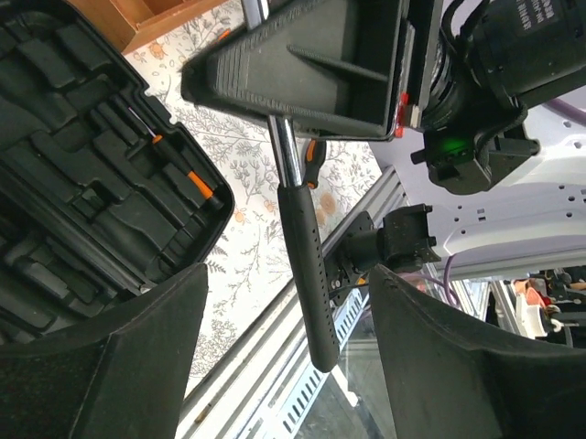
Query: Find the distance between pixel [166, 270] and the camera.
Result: 33.4 centimeters.
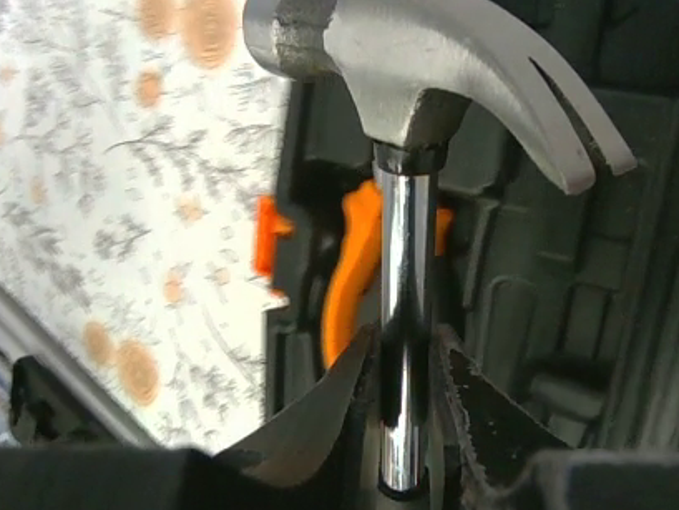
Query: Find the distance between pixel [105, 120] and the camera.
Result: 37.5 centimeters.
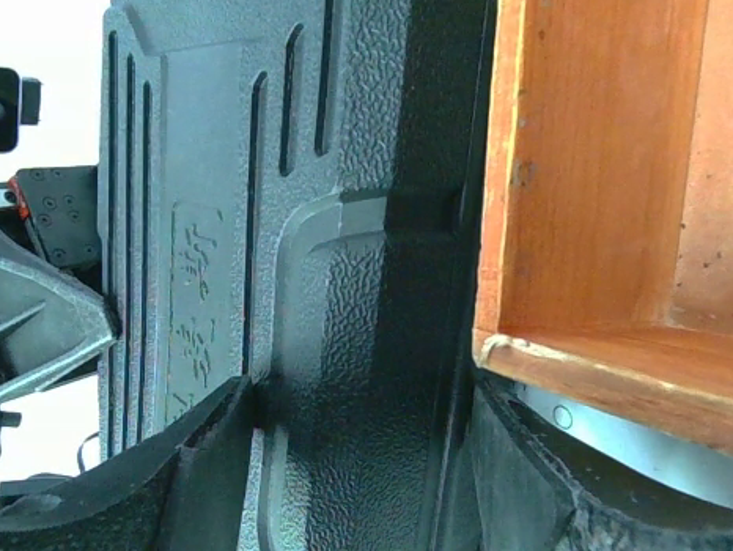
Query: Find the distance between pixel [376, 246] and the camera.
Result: 12.1 centimeters.
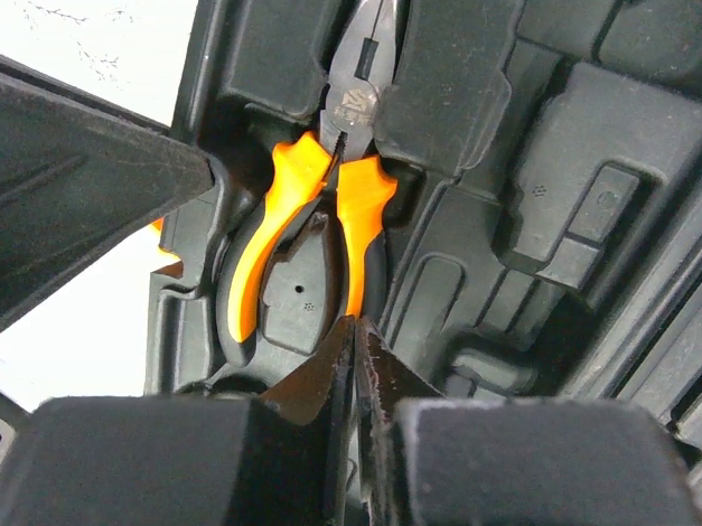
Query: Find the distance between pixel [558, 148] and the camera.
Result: 11.6 centimeters.
